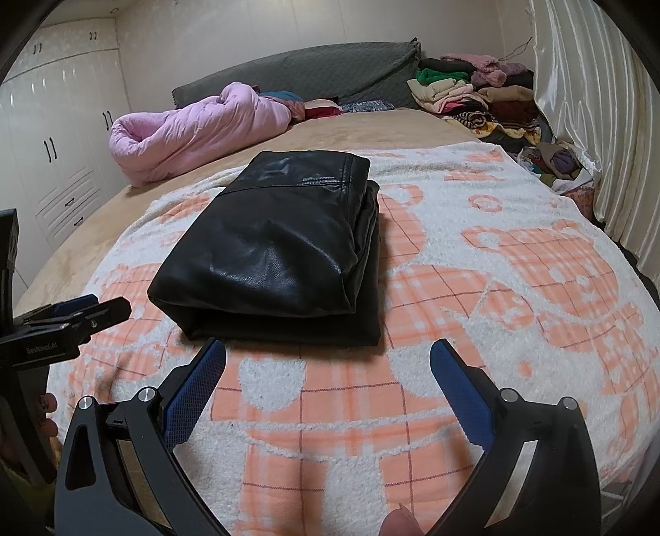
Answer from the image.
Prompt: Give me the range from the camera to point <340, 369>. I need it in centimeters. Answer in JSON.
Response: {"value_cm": 18.7}

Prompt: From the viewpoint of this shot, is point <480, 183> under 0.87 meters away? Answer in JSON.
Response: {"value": true}

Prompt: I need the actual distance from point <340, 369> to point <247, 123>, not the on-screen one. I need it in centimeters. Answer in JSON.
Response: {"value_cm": 110.7}

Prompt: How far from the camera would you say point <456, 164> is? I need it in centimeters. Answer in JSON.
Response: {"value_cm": 48.1}

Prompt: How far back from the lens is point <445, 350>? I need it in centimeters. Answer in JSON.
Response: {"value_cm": 9.6}

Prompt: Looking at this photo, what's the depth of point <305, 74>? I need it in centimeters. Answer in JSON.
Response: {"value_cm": 151.8}

